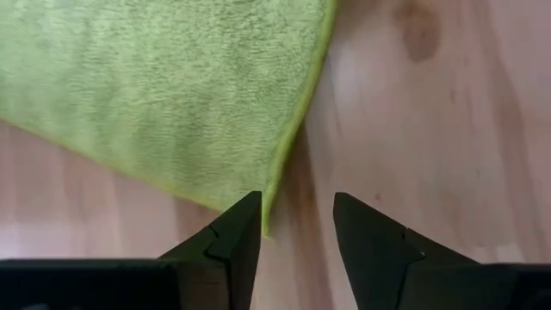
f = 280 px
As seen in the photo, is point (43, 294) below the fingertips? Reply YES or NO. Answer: YES.
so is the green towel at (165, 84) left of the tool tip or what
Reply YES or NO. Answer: YES.
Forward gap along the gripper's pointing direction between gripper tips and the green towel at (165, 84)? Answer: Approx. 7 centimeters.
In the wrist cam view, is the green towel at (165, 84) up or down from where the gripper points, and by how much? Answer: 4 centimeters up.
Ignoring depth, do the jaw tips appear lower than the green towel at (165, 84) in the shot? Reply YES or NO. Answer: YES.
